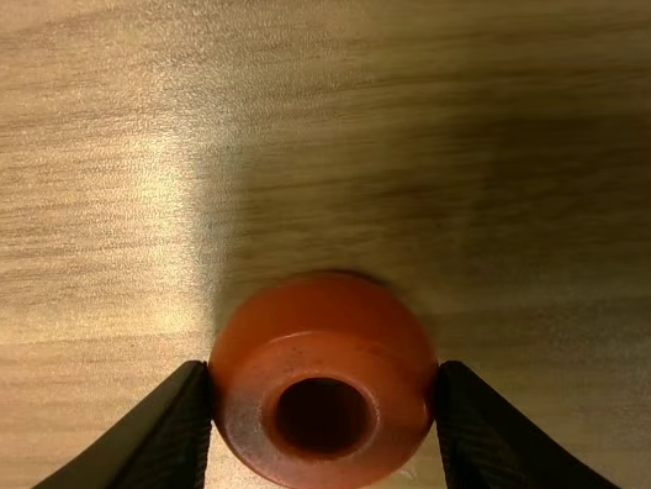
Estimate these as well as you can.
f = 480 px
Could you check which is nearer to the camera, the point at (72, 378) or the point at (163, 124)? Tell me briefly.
The closer one is the point at (163, 124).
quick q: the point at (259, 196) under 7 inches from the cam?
yes
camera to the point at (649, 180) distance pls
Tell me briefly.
It's roughly 3.5 inches from the lens.
